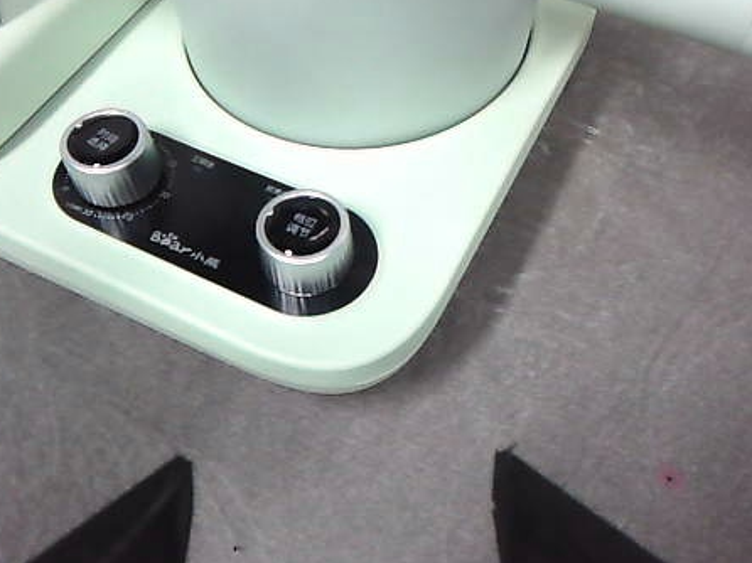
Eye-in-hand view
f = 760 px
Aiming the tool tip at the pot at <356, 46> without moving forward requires 0.6 centimeters to the right and 5.8 centimeters up.
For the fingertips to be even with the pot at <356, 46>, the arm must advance 17.4 centimeters.
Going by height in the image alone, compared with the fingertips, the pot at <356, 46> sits higher.
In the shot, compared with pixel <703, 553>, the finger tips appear higher.
